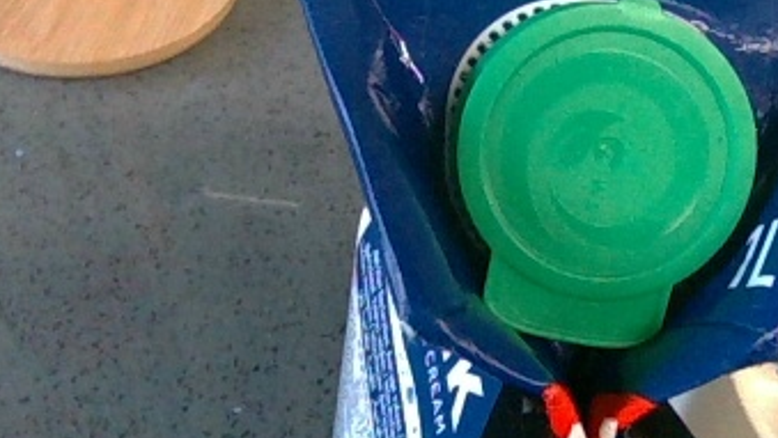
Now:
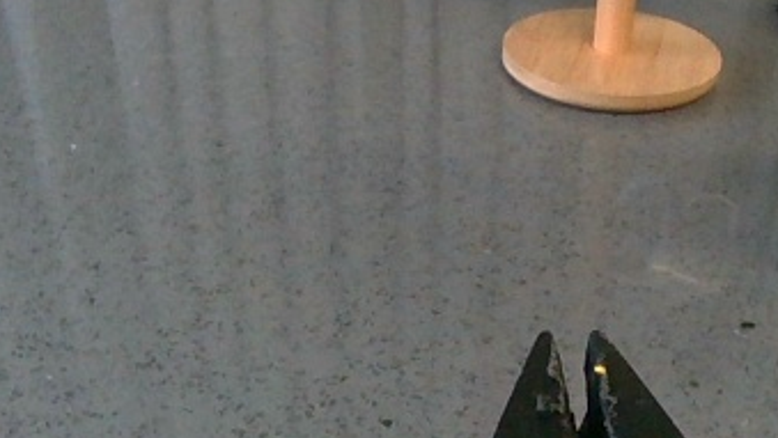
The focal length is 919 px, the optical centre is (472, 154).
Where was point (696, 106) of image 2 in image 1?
[187, 60]
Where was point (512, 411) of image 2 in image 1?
on the gripper
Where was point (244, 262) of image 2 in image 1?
out of view
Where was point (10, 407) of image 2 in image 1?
out of view
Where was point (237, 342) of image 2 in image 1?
out of view
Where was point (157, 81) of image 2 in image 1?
out of view
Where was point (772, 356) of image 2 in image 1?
out of view
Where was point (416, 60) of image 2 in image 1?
out of view
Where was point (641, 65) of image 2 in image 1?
out of view
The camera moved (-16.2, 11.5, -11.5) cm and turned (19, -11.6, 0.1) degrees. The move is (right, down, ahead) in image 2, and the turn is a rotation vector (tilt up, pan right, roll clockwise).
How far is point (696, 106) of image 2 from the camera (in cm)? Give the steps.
In image 1: (187, 60)
Lens distortion: small
Corrected for the turn = (187, 60) rotated by (-19, 11.6, -0.1) degrees = (379, 368)
Disparity in x = 379 - 696 = -317 px
Pixels from centre = 379 - 472 = -93 px
Depth = (focal length × move right - pixels from centre × move ahead) / disparity = (919 × (-16.2) - (-93) × (-11.5)) / (-317) = (-14887.8 - 1069.5) / (-317) = -15957.3 / (-317) = 50.3 cm
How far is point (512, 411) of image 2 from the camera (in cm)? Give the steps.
In image 1: it moves with the camera, so can't triangulate
Estimated depth ≈ 8.3 cm
